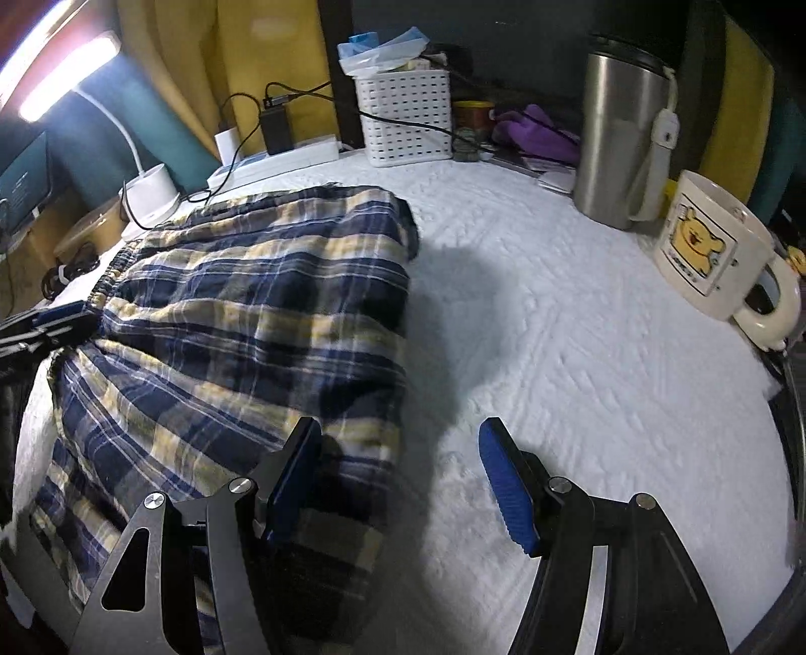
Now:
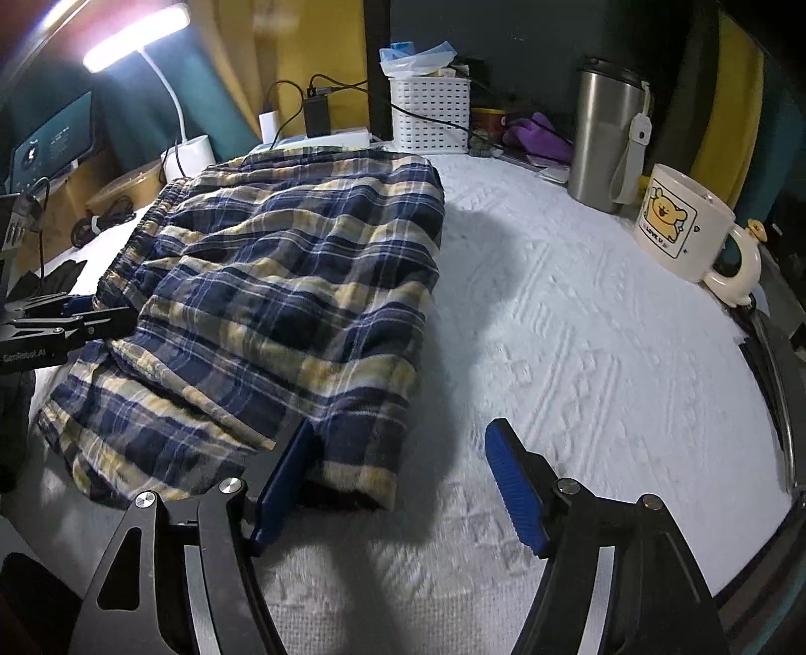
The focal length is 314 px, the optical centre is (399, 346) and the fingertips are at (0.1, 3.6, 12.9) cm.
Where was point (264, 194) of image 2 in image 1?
[196, 257]
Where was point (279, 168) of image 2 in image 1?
[217, 221]
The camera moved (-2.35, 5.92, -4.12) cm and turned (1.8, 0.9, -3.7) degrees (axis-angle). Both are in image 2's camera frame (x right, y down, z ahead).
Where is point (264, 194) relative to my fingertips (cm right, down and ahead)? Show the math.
In image 1: (196, 257)
Lens distortion: too large to triangulate
Depth ≈ 18.4 cm
Right of the camera ≈ -9.4 cm
Down from the camera ≈ -10.5 cm
From the fingertips = (right, down, depth) − fingertips = (-9.4, -10.5, 18.4) − (0.1, 3.6, 12.9) = (-9.5, -14.1, 5.5) cm
Is that point where the fingertips would close? no
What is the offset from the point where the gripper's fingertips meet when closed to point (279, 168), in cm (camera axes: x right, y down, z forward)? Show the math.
In image 1: (217, 221)
Lens distortion: too large to triangulate
Depth ≈ 19.5 cm
Right of the camera ≈ -9.0 cm
Down from the camera ≈ -13.4 cm
From the fingertips = (right, down, depth) − fingertips = (-9.0, -13.4, 19.5) − (0.1, 3.6, 12.9) = (-9.1, -17.0, 6.6) cm
Is that point where the fingertips would close? no
